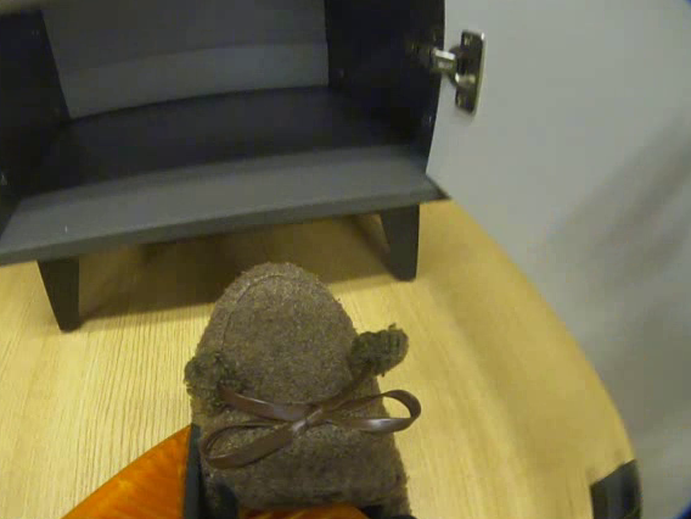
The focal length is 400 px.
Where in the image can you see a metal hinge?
[461, 68]

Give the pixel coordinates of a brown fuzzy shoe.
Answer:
[287,363]

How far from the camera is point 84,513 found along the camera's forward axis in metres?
0.06

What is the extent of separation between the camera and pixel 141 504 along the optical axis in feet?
0.24

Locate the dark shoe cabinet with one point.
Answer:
[196, 193]

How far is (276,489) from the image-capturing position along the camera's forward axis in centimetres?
8.9

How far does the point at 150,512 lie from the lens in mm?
71
